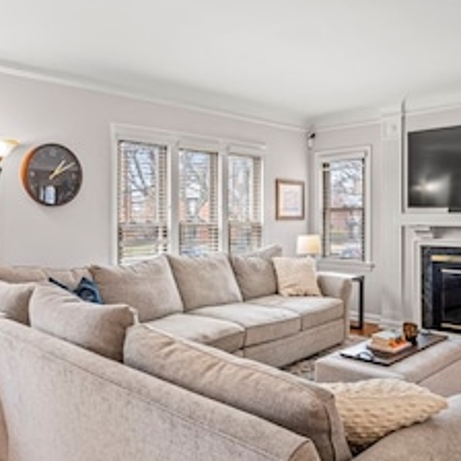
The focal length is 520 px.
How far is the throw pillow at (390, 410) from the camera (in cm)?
154.9
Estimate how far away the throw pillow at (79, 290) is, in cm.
368.2
